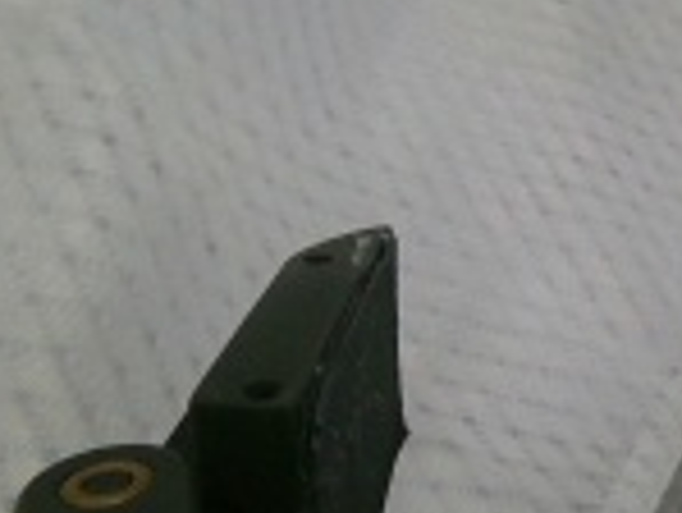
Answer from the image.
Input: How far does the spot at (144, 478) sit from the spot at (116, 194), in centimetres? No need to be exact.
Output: approx 9 cm
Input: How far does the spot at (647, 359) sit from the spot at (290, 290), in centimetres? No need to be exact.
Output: approx 9 cm
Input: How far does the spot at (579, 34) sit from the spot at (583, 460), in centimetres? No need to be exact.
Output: approx 9 cm
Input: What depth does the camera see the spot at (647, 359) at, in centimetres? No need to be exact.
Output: Looks like 17 cm.
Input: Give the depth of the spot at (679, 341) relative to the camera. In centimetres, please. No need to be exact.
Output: 17 cm from the camera.
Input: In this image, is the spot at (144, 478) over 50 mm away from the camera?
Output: Yes
